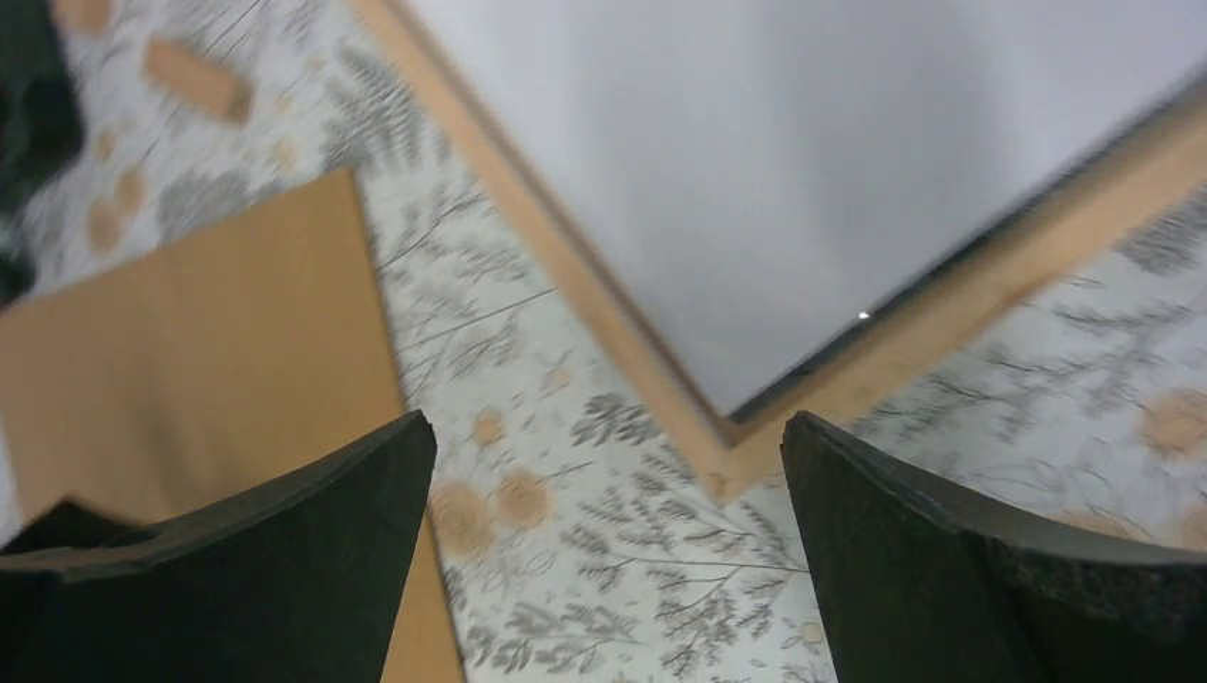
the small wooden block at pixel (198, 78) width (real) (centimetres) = 2.6
